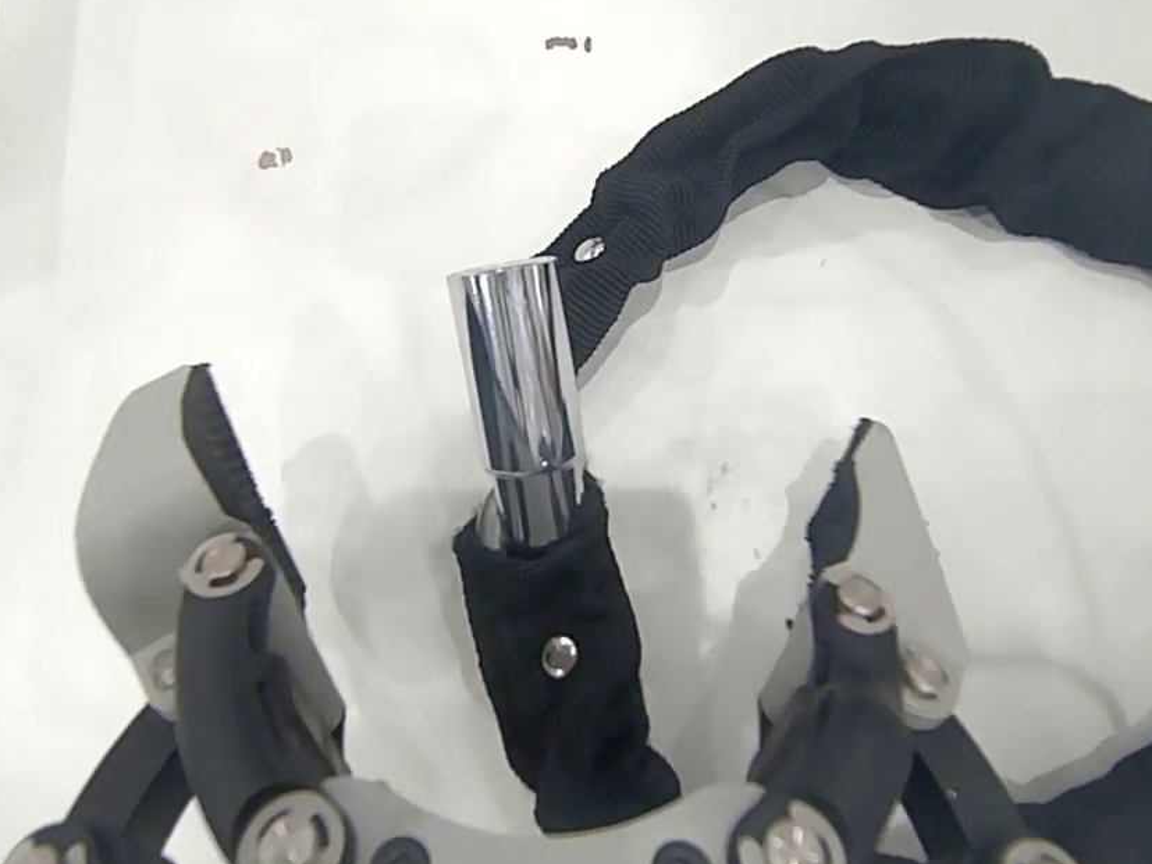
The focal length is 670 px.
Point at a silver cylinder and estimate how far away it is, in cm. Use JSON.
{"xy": [507, 308], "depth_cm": 10.6}
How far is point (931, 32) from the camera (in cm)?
15.2
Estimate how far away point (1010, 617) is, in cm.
12.1
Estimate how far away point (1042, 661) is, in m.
0.12
